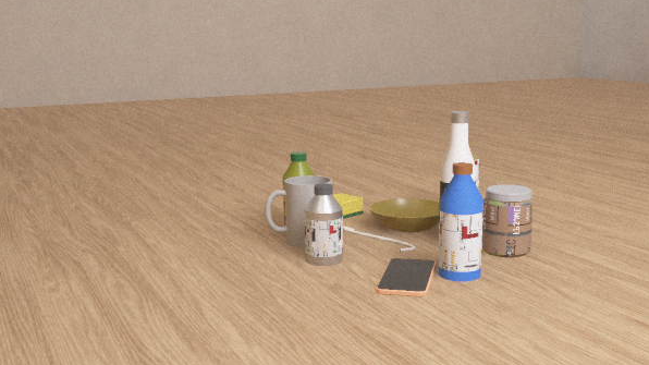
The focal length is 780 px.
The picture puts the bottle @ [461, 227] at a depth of one hundred fourteen centimetres.
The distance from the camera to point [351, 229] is one hundred forty-four centimetres.
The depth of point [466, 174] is one hundred fourteen centimetres.
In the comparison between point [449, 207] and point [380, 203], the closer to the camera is point [449, 207].
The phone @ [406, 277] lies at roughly one hundred sixteen centimetres from the camera.
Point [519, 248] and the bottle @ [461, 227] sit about eighteen centimetres from each other.
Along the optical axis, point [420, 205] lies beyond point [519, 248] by twenty-six centimetres.
